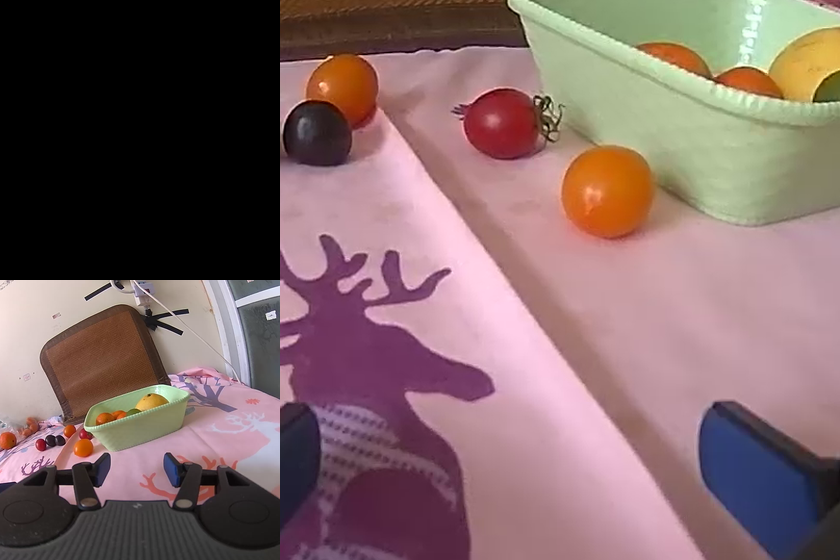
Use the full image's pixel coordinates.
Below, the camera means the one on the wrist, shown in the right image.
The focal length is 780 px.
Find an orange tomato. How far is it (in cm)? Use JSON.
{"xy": [608, 192], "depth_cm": 24.5}
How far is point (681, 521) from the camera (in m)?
0.158
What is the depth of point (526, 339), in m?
0.196
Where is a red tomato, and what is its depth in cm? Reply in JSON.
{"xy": [504, 121], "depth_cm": 29.0}
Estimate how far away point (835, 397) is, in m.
0.197
